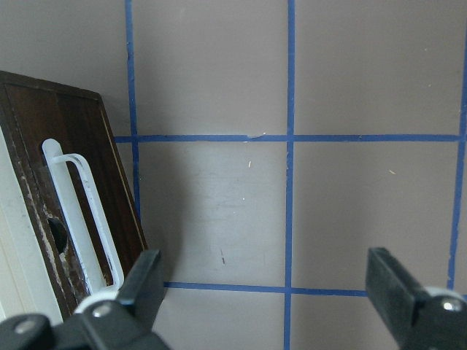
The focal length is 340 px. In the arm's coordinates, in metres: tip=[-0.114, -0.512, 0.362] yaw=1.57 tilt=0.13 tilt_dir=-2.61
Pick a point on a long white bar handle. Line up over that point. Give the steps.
Long white bar handle: at (55, 158)
Spot straight below the gripper: (268, 177)
Offset right in the image ≈ -0.227 m
Offset up in the image ≈ 0.039 m
Image right, in the arm's axes = (cos(yaw), sin(yaw)) = (cos(1.57), sin(1.57)) = (0.001, 1.000)
Image up, in the arm's axes = (-sin(yaw), cos(yaw)) = (-1.000, 0.001)
Move = offset right × image right + offset up × image up = -0.227 × (0.001, 1.000) + 0.039 × (-1.000, 0.001) = (-0.039, -0.227) m
Goal = tip + move = (-0.114, -0.512) + (-0.039, -0.227) = (-0.153, -0.739) m
Distance to move = √((-0.039)² + (-0.227)²) = 0.230 m
Lined up before the move (within 0.02 m)? 0.230 ≥ 0.02, so no
